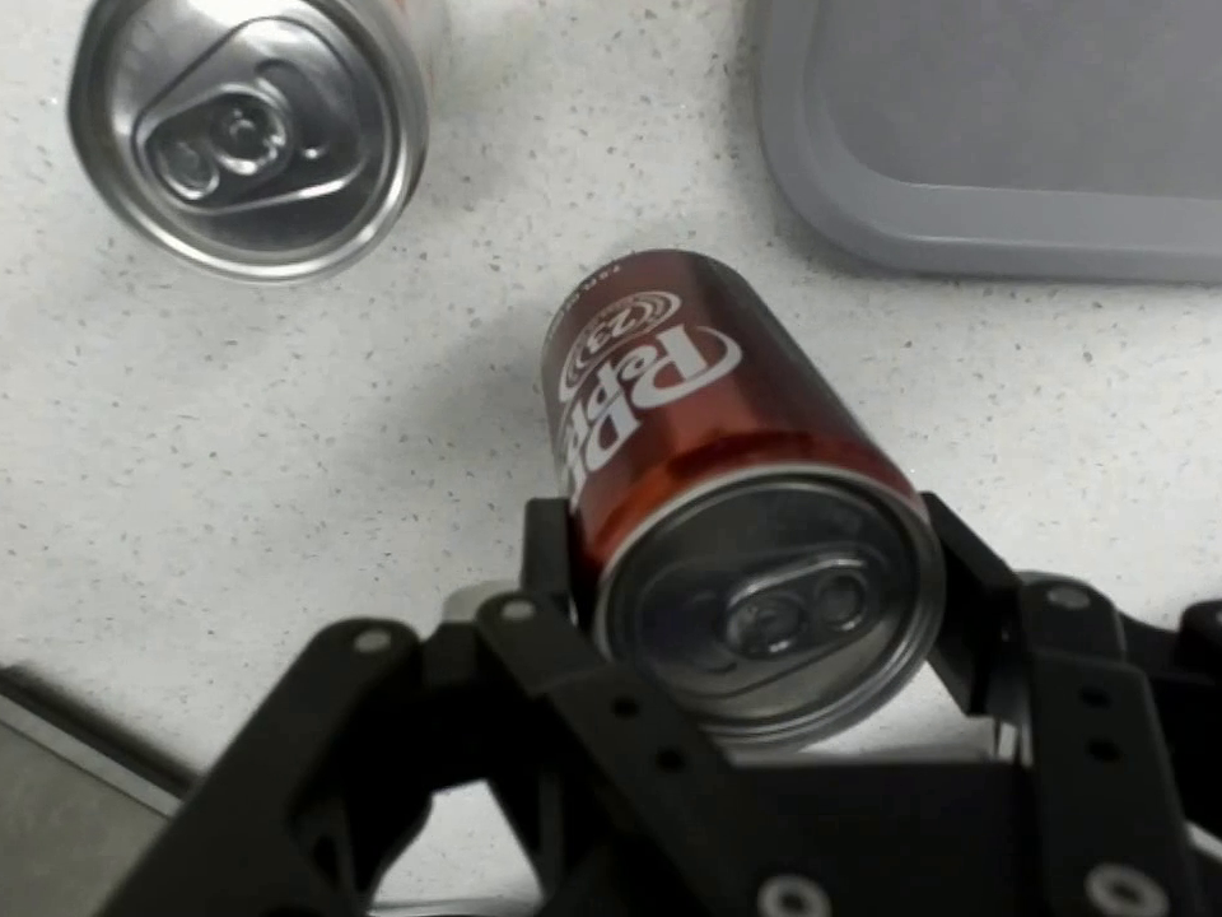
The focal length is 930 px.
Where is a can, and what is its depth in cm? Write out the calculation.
Pixel: (245, 99)
Edge pixels: (74, 140), (428, 140)
Size in the image = 428 - 74 = 354 px
Real size ~ 5.5 cm
Depth = focal length * real size / size in the image = 930 * 5.5 / 354 = 14.4 cm
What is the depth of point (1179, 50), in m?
0.25
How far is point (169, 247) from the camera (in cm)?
15.9
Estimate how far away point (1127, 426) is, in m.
0.33
